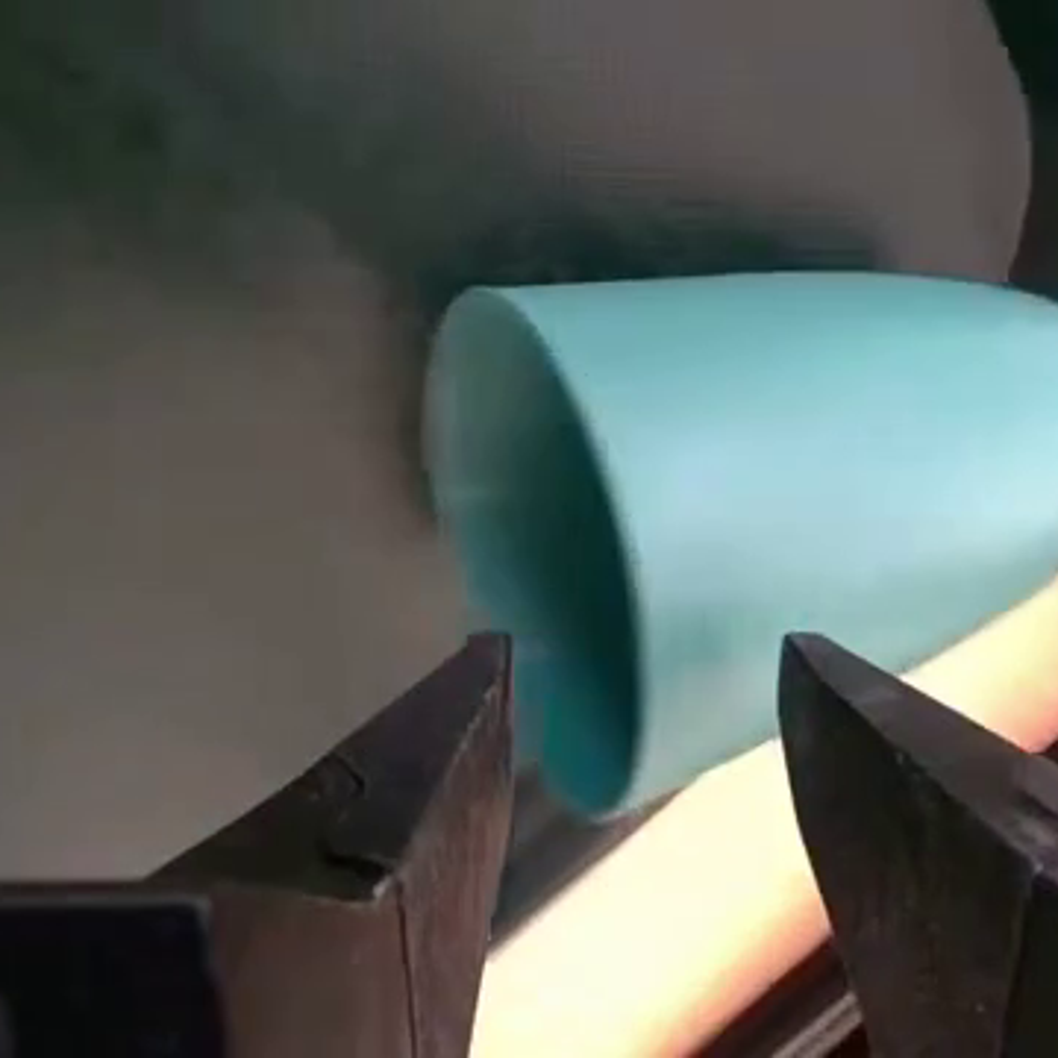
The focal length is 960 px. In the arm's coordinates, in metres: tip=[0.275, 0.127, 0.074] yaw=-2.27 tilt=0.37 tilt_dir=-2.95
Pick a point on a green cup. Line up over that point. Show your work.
Green cup: at (750, 456)
Spot straight below the gripper: (642, 635)
Error right in the image ≈ 0.019 m
Error up in the image ≈ 0.015 m
Image right, in the arm's axes = (cos(yaw), sin(yaw)) = (cos(-2.27), sin(-2.27)) = (-0.644, -0.765)
Image up, in the arm's axes = (-sin(yaw), cos(yaw)) = (0.765, -0.644)
Move = error right * image right + error up * image up = 0.019 * (-0.644, -0.765) + 0.015 * (0.765, -0.644) = (-0.001, -0.024) m
New position = tip + move = (0.275, 0.127) + (-0.001, -0.024) = (0.274, 0.103) m
Length of the move = sqrt((-0.001)^2 + (-0.024)^2) = 0.024 m
Lined up before the move (within 0.02 m)? 0.024 >= 0.02, so no
